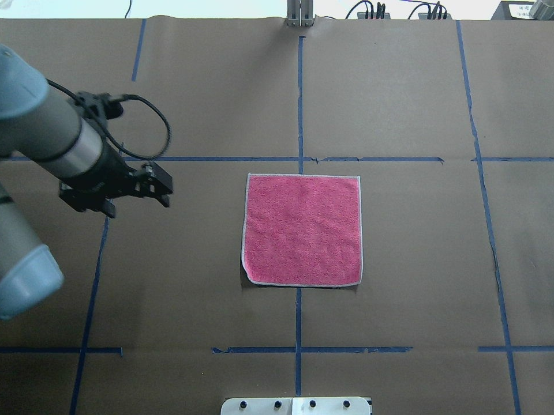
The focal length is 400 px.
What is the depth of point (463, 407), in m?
0.724
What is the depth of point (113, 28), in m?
1.025
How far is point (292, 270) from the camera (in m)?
0.806
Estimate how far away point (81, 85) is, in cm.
96.7
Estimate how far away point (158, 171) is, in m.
0.596
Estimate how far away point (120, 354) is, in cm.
75.1
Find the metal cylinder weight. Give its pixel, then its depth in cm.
(541, 10), 107.8 cm
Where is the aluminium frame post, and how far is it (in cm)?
(299, 12), 98.9 cm
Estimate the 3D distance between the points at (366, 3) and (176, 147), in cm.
67.8
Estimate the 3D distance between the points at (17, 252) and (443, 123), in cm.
83.8
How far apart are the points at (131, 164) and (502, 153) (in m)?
0.825
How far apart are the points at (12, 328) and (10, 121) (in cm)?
55.2
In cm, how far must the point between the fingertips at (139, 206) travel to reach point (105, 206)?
5.0
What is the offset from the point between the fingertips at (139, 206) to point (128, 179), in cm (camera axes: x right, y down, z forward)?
2.6, -3.8, -9.9
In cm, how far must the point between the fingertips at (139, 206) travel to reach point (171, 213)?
18.5
